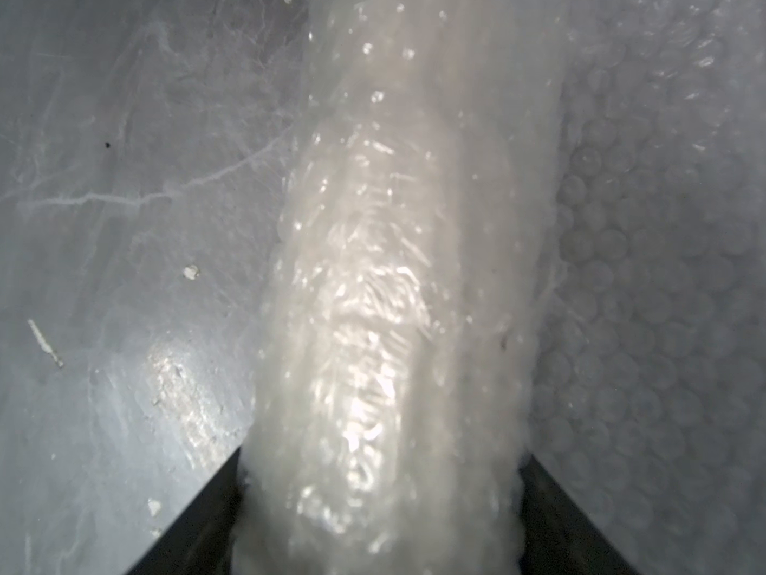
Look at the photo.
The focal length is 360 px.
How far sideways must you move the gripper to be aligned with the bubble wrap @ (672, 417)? Right: 10.1 centimeters.
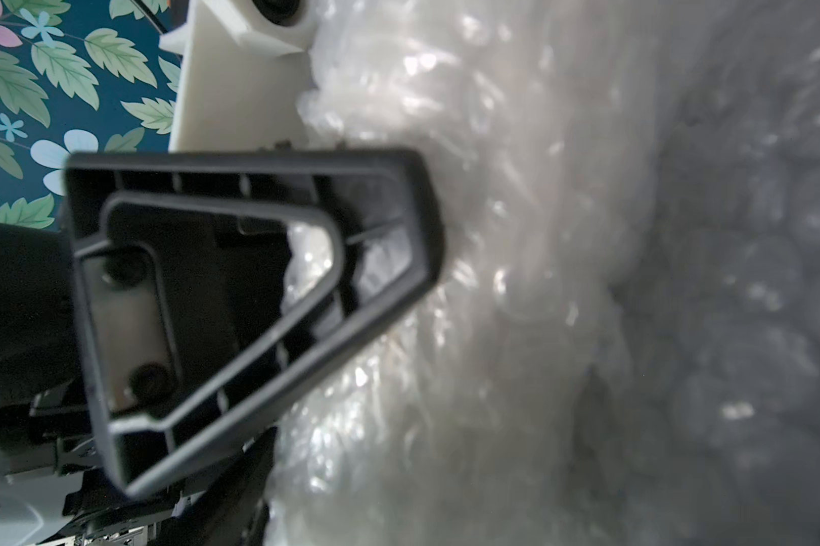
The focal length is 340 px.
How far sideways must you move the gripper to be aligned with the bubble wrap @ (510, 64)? Right: 1.4 centimeters.
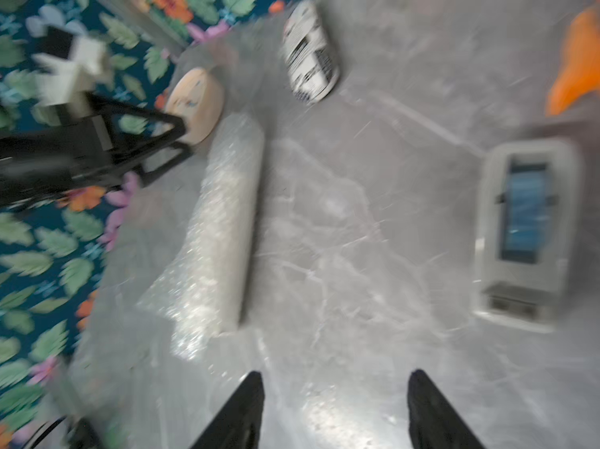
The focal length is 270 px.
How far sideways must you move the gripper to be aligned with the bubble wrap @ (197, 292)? Left: 14.4 centimeters.
